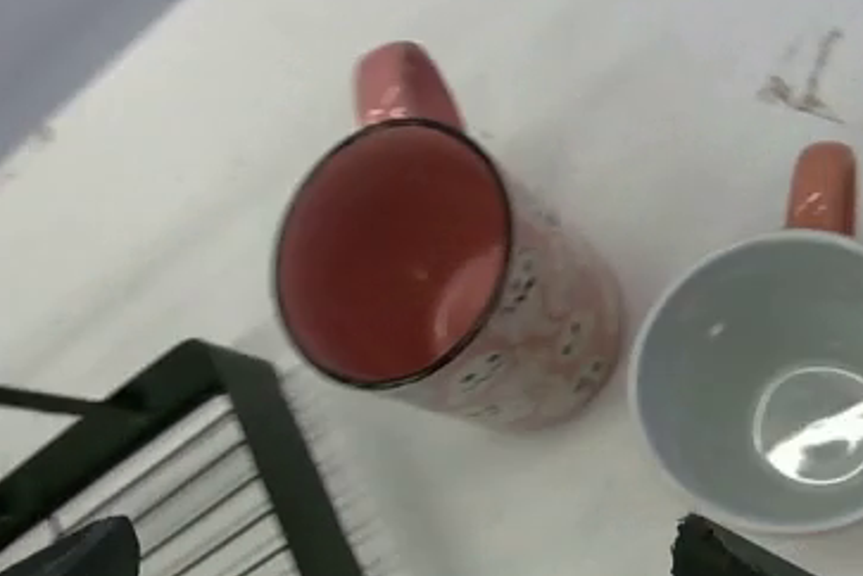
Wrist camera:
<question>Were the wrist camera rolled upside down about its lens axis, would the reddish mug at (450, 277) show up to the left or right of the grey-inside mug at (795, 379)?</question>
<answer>right</answer>
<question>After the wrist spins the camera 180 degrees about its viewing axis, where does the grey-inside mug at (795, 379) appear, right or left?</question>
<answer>left</answer>
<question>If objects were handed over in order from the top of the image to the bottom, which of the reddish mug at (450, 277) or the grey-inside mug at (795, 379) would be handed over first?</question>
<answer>the reddish mug</answer>
